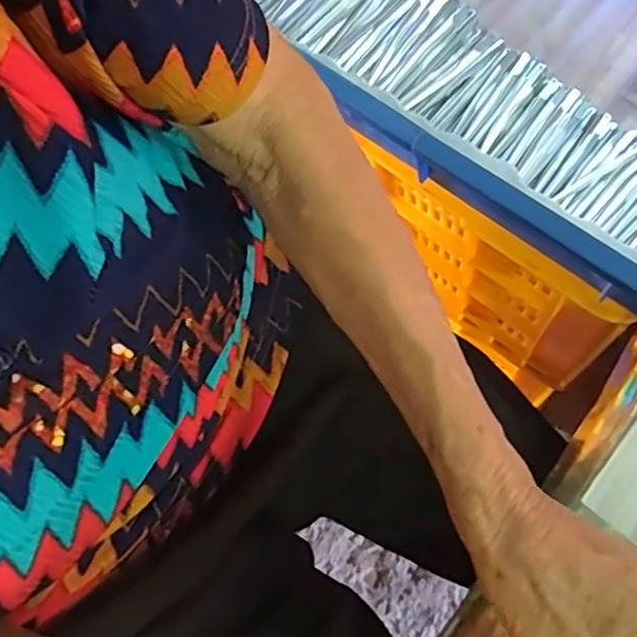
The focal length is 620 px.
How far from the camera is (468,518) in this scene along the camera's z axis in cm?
21.9

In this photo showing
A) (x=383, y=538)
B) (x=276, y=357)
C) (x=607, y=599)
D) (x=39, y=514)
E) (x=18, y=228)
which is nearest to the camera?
(x=607, y=599)

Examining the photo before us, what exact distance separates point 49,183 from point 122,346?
0.08 metres

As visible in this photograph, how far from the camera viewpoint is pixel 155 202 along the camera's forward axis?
27.3cm

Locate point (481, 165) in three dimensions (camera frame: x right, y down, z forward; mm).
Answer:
(99, -93, 356)

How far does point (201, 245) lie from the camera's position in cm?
29.3

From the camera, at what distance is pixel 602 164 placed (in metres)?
0.39

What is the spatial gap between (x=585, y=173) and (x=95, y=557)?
0.36 m

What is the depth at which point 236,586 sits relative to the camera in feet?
1.23

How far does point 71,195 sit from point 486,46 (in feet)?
1.09

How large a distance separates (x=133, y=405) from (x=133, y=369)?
0.02 m

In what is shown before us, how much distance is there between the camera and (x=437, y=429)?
231mm

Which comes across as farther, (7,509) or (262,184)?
(262,184)

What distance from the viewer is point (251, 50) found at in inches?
9.62

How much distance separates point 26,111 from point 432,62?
31.4cm

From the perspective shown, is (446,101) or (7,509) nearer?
(7,509)

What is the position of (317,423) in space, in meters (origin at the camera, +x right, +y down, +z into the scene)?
(0.002, 0.059, 0.369)

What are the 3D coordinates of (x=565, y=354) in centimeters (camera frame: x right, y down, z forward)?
(24.8, 3.6, 59.5)

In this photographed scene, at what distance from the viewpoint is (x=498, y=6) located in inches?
18.83

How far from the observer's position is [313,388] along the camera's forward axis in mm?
364

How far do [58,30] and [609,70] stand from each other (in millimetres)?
393

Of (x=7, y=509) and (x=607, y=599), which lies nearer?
(x=607, y=599)

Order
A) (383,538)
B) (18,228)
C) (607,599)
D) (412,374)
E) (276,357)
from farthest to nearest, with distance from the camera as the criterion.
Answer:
1. (383,538)
2. (276,357)
3. (412,374)
4. (18,228)
5. (607,599)
